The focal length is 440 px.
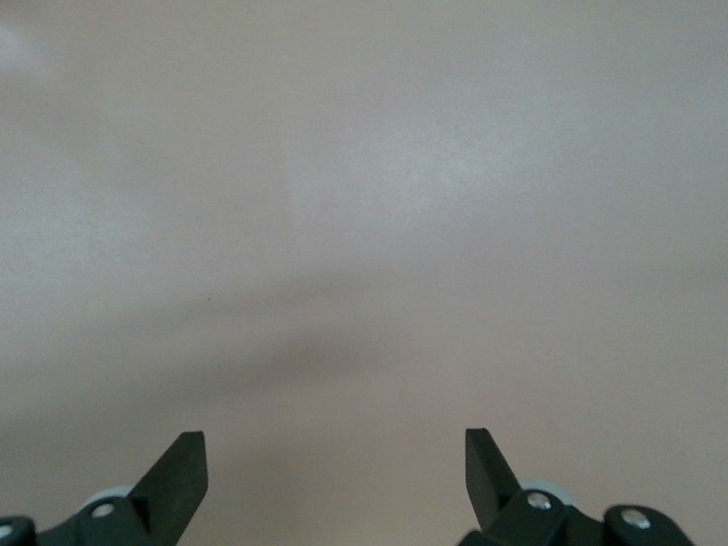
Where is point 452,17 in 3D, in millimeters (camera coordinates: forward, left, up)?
(533, -104, 314)

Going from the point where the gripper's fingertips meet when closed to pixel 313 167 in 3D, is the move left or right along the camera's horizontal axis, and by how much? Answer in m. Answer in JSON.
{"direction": "left", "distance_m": 0.057}

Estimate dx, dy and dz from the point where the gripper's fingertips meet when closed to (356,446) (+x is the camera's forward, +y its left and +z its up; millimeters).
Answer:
(446, 4, -179)

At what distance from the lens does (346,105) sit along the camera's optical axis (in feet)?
1.801

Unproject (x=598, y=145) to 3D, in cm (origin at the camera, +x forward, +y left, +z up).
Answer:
(55.2, -29.3, 16.4)

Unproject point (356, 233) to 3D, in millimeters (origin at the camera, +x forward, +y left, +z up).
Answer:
(571, 13, 53)

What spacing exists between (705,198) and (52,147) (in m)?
0.839

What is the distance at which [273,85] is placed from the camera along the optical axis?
1.793 ft

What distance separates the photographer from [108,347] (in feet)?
1.942

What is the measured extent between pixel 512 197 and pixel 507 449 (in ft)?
1.134

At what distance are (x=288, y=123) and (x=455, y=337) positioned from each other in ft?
1.152

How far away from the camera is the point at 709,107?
0.544 metres

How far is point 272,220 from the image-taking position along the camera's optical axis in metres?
0.569

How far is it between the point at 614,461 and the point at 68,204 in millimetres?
815

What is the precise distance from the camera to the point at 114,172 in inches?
22.13

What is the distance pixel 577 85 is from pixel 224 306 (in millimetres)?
531

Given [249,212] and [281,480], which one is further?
[281,480]

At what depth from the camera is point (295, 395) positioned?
60.1cm

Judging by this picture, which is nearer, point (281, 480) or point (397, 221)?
point (397, 221)

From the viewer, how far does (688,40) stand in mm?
533

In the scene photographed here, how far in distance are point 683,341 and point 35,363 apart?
87.8 cm

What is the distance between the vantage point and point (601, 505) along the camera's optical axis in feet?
2.027

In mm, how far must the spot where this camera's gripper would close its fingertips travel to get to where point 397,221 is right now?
427

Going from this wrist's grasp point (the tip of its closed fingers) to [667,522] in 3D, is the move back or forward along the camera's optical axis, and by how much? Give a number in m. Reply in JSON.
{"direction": "back", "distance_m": 0.069}
